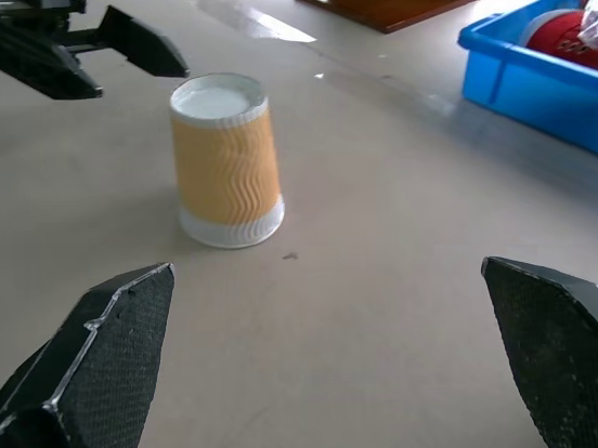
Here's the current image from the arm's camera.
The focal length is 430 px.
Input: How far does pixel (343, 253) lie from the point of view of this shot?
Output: I'd estimate 26.4 cm.
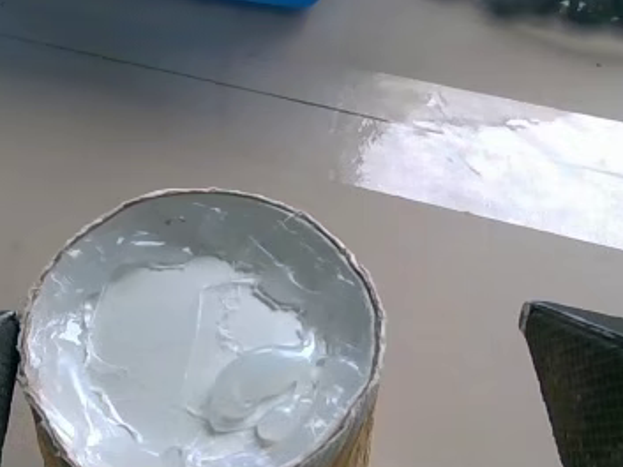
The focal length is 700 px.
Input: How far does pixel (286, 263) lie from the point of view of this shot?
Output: I'd estimate 11.7 cm.
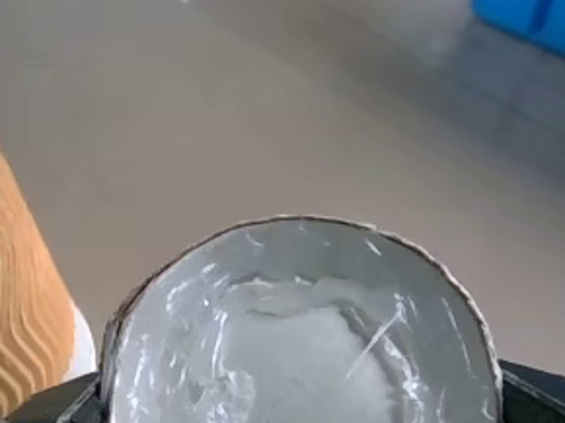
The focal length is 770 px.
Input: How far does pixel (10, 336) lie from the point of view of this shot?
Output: I'd estimate 16.7 cm.
